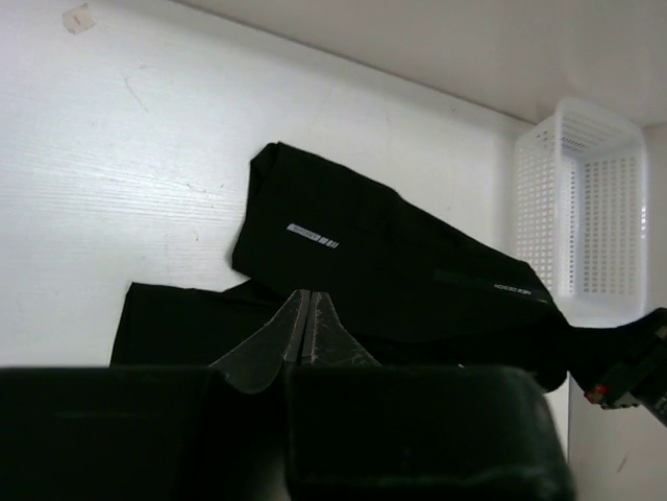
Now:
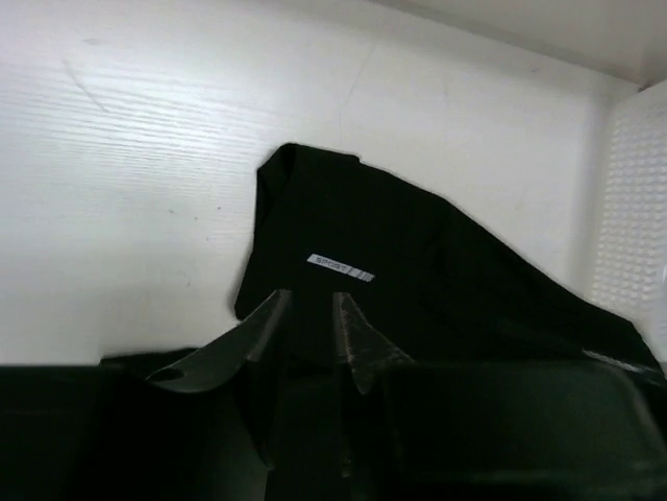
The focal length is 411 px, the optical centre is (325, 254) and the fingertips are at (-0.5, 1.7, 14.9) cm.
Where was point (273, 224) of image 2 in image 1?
[262, 200]
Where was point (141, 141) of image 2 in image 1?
[168, 134]
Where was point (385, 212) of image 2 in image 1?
[345, 196]
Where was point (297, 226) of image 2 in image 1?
[279, 202]
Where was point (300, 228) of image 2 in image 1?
[282, 203]
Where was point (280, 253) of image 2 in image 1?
[267, 222]
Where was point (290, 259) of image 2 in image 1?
[274, 228]
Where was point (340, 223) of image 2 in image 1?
[311, 202]
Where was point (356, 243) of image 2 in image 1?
[324, 218]
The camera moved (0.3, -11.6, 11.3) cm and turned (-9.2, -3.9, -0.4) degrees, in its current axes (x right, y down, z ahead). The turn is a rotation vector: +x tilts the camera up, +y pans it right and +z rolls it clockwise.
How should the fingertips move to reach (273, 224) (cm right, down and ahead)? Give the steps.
In image 1: (262, 200)
Lens distortion: small
With the camera's turn undone = (262, 200) rotated by (9.2, 3.9, 0.4) degrees = (289, 131)
Disparity in y = 131 - 224 = -93 px
Pixels from centre = 131 - 254 = -123 px
Depth = (focal length * move down - pixels from centre * move ahead) / disparity = (411 * (-11.6) - (-123) * 11.3) / (-93) = (-4767.6 - (-1389.9)) / (-93) = -3377.7 / (-93) = 36.3 cm
Right of the camera = (x - centre x) * depth / focal length = (273 - 325) * 36.3 / 411 = -4.6 cm
Down from the camera = (y - centre y) * depth / focal length = (224 - 254) * 36.3 / 411 = -2.6 cm
From the fingertips = (right, down, depth) - fingertips = (-4.6, -2.6, 36.3) - (-0.5, 1.7, 14.9) = (-4.1, -4.3, 21.4) cm
Between the fingers? no
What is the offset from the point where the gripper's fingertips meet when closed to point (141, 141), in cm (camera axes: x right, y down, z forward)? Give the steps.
In image 1: (168, 134)
Lens distortion: small
With the camera's turn undone = (168, 134) rotated by (9.2, 3.9, 0.4) degrees = (192, 61)
Disparity in y = 61 - 141 = -80 px
Pixels from centre = 61 - 254 = -193 px
Depth = (focal length * move down - pixels from centre * move ahead) / disparity = (411 * (-11.6) - (-193) * 11.3) / (-80) = (-4767.6 - (-2180.9)) / (-80) = -2586.7 / (-80) = 32.3 cm
Right of the camera ~ -14.7 cm
Down from the camera ~ -9.0 cm
From the fingertips = (right, down, depth) - fingertips = (-14.7, -9.0, 32.3) - (-0.5, 1.7, 14.9) = (-14.2, -10.7, 17.4) cm
Between the fingers? no
